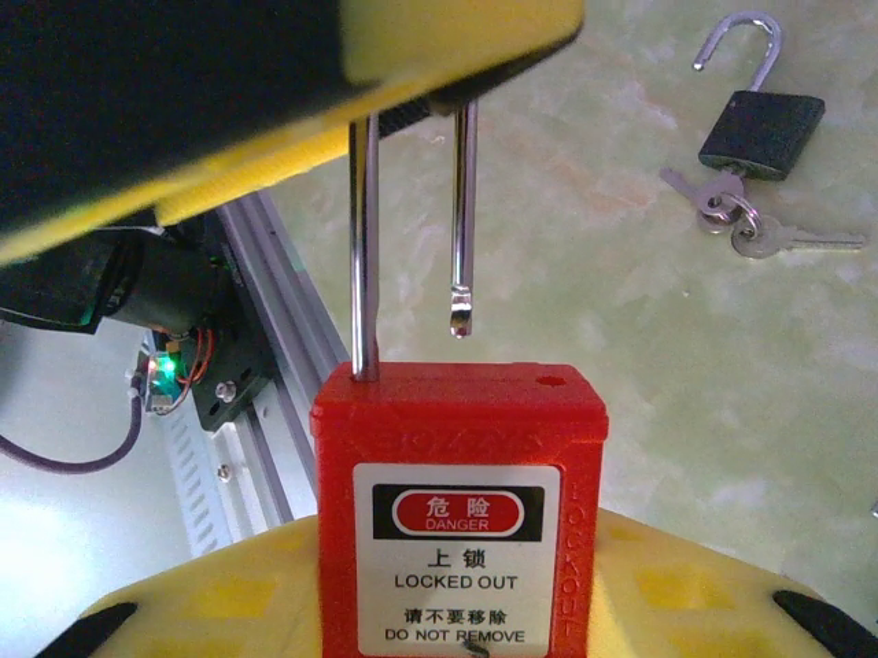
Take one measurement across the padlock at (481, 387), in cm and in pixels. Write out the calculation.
Real size: about 3.6 cm
Edges: (324, 387), (590, 387)
Apparent size = 590 - 324 = 266 px
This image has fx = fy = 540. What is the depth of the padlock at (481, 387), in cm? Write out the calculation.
Distance = focal length * real size / apparent size = 540 * 3.6 / 266 = 7.3 cm
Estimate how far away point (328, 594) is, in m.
0.073
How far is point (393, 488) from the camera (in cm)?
7.0
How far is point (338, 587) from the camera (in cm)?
7.3
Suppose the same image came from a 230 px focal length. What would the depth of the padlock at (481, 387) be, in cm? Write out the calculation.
Distance = focal length * real size / apparent size = 230 * 3.6 / 266 = 3.1 cm
